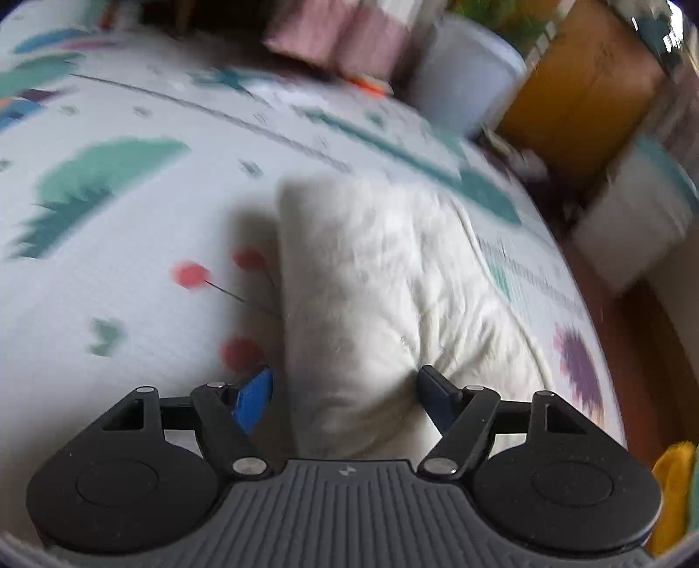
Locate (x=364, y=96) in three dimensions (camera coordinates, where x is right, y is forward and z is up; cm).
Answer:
(5.5, 72.7, 50.7)

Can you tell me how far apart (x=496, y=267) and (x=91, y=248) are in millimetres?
407

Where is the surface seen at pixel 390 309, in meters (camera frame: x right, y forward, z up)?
(0.019, 0.132, -0.006)

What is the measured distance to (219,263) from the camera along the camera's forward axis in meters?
0.20

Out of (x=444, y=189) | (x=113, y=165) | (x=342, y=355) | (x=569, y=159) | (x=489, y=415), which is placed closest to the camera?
(x=489, y=415)

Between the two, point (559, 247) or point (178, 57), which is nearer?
point (178, 57)

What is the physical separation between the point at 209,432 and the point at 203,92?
1.636 ft

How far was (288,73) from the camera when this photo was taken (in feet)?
2.05

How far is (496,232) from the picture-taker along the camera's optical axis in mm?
454

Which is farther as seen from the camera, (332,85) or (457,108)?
(457,108)

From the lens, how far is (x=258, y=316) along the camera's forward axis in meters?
0.19

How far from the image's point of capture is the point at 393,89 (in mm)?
933

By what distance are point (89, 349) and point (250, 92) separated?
18.98 inches

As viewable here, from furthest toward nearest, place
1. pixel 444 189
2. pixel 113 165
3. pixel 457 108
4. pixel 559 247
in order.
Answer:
1. pixel 457 108
2. pixel 559 247
3. pixel 444 189
4. pixel 113 165

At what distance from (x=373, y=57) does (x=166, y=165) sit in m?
0.57

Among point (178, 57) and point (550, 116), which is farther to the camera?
point (550, 116)

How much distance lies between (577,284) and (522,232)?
0.16 m

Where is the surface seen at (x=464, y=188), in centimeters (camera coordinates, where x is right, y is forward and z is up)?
(21.2, 52.5, 18.5)

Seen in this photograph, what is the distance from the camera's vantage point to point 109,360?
0.13m

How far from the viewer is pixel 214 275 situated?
0.19 meters

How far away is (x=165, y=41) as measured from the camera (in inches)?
22.85

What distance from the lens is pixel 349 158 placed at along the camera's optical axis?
39.8 cm

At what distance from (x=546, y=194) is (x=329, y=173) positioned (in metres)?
0.91
